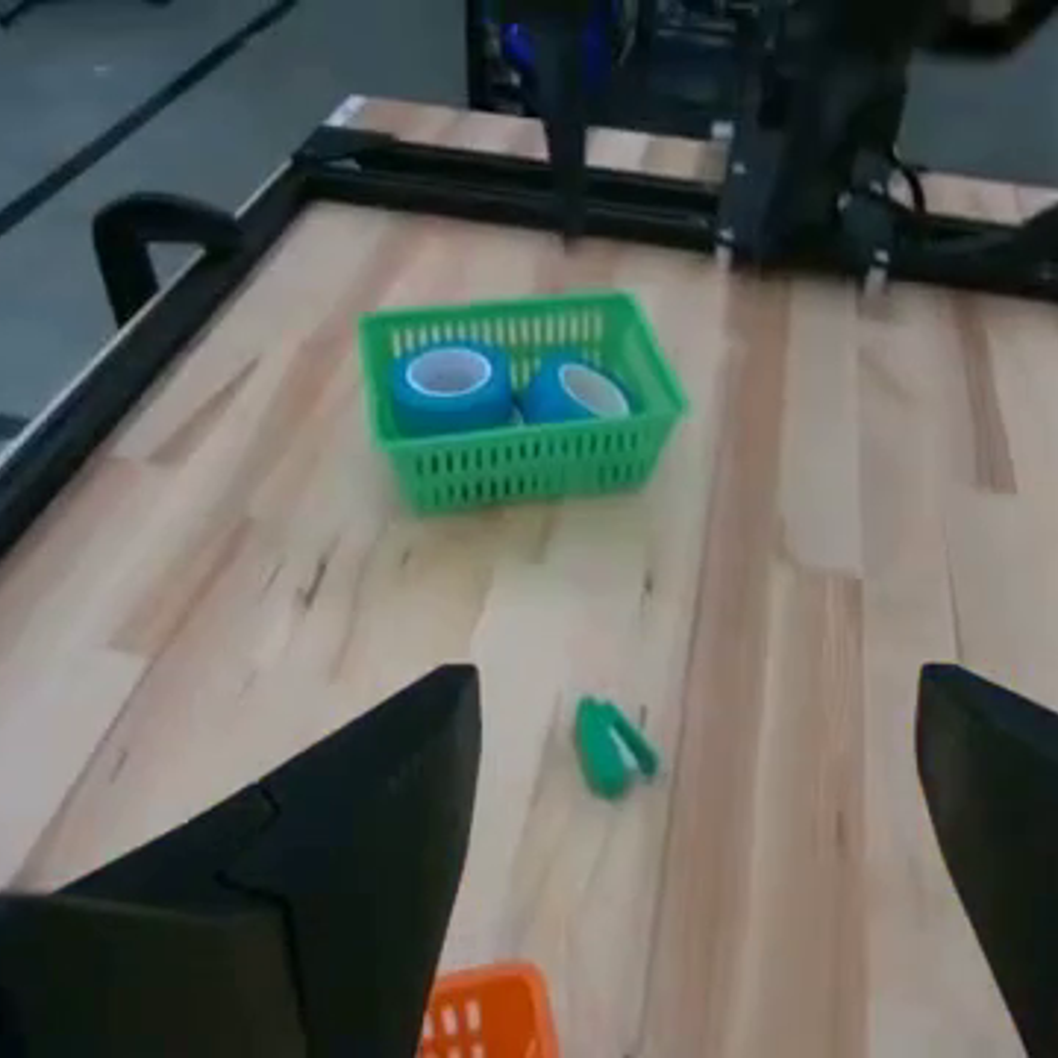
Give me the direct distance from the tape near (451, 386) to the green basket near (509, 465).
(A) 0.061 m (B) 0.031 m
(A)
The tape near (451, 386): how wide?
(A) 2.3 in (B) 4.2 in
(A)
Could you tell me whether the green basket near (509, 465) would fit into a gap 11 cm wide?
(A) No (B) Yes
(A)
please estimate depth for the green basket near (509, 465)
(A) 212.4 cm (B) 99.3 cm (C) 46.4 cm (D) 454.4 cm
(C)
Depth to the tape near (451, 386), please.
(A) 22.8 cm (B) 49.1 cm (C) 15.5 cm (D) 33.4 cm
(B)
